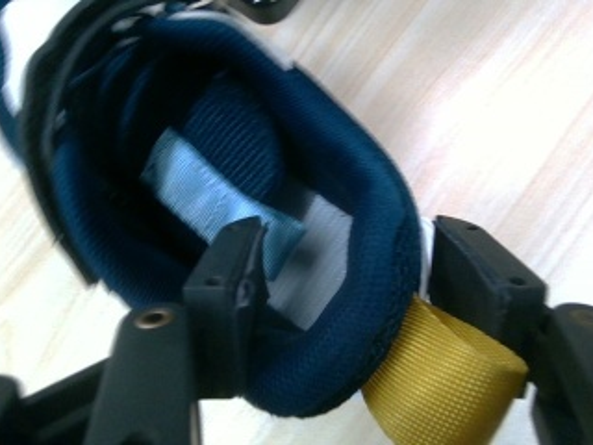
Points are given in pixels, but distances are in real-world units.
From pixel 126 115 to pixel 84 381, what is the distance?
0.317ft

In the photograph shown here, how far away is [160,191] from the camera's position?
15.5cm

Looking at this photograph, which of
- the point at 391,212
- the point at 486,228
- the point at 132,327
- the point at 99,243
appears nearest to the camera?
the point at 132,327

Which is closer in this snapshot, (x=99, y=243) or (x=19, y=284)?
(x=99, y=243)

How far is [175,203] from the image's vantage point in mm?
151

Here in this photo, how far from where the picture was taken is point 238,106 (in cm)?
14.1

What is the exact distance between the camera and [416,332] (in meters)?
0.080

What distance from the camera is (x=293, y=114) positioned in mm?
116

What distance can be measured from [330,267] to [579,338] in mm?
112

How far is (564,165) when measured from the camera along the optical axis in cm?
16.5

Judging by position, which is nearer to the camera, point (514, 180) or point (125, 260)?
point (125, 260)

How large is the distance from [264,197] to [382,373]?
80mm

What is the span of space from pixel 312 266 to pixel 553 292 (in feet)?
0.328

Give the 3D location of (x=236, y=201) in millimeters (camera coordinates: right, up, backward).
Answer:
(-21, 7, -139)

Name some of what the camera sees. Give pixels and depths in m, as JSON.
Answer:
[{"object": "navy sneaker", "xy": [223, 186], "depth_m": 0.141}]

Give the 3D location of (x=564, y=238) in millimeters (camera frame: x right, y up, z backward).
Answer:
(111, -7, -163)

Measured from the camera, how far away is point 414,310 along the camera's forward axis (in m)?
0.083

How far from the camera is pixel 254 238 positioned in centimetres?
9.3
